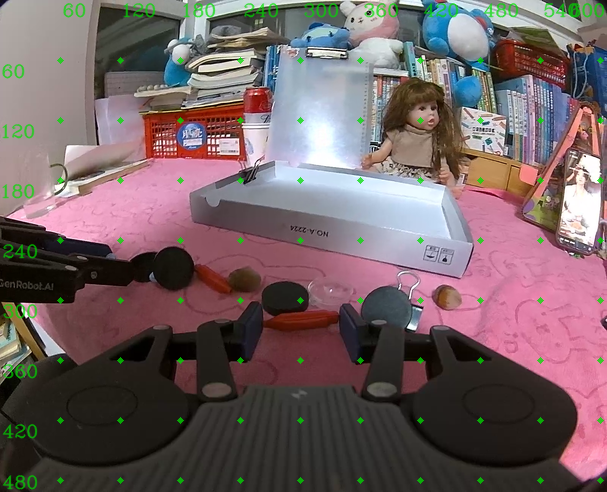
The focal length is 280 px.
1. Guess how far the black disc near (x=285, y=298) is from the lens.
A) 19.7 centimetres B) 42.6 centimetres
A)
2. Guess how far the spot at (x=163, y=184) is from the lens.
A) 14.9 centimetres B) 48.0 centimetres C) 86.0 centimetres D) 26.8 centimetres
B)
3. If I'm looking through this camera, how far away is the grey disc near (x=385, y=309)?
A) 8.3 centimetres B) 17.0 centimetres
B)
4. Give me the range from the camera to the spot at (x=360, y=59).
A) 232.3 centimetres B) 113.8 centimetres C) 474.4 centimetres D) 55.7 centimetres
D)
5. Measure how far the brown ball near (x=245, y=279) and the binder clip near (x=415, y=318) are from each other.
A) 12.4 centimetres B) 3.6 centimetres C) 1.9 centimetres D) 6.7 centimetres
A)
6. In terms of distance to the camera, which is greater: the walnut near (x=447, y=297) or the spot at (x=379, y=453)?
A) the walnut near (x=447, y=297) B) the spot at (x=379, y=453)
A)
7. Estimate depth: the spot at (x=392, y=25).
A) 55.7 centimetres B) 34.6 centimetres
A)
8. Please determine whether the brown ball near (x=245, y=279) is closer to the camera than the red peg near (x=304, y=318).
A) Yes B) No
B)
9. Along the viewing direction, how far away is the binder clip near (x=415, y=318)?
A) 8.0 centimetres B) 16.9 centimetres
B)
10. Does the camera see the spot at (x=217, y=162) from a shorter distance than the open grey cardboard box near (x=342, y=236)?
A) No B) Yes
A)
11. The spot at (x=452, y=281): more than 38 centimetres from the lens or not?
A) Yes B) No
B)
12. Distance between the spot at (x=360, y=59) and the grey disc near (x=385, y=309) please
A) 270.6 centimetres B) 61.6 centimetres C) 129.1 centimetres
B)
